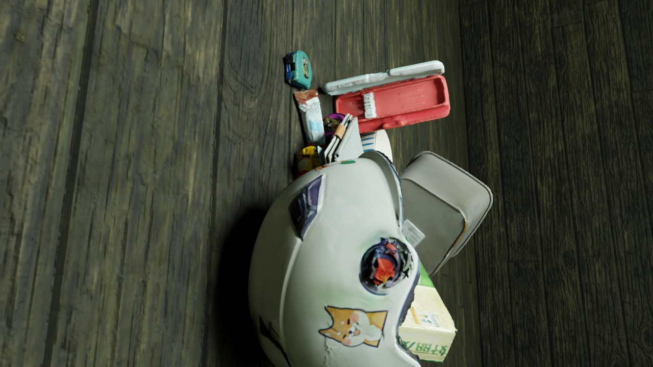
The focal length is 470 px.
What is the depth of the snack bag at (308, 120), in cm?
72.0
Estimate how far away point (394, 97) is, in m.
0.746
